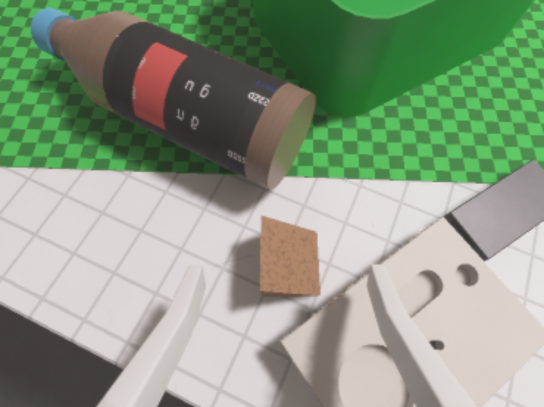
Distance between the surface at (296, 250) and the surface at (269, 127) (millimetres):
74
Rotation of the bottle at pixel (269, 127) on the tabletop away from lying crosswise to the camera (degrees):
29
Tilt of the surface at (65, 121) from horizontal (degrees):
0
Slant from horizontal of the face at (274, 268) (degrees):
45
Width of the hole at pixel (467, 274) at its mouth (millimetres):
13
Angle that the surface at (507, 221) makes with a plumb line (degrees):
90
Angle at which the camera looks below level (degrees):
69
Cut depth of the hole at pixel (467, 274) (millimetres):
8
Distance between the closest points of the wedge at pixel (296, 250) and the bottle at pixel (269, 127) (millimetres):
20
